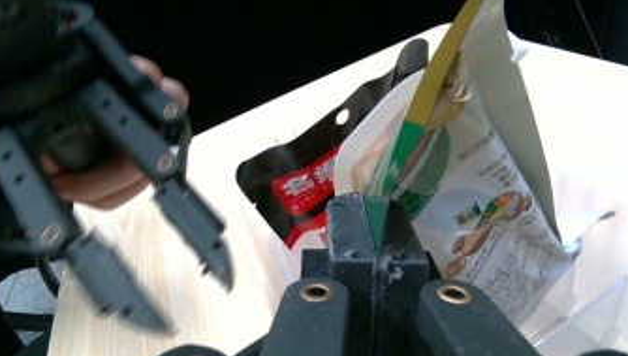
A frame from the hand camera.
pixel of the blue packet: not in frame
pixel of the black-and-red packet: [299, 183]
